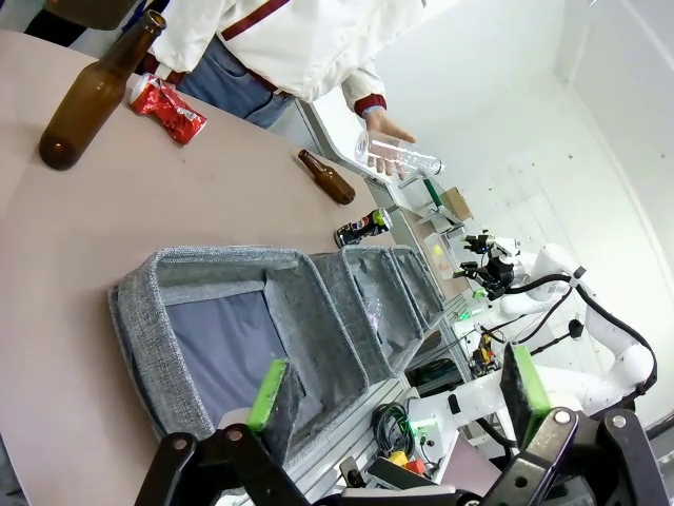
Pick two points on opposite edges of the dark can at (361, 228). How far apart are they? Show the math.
Real size ≈ 13.1 cm
Edges: (335, 239), (389, 217)
Size in pixels = √((389 - 335)² + (239 - 217)²) = 58 px
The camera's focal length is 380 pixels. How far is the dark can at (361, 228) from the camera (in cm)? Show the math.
Depth = focal length × real size / size in pixels = 380 × 13.1 / 58 = 85.8 cm
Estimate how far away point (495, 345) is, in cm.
241.2
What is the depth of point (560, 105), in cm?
305.3
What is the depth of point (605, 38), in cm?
201.2
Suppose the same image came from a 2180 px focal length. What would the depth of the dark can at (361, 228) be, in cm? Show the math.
Depth = focal length × real size / size in pixels = 2180 × 13.1 / 58 = 492.4 cm
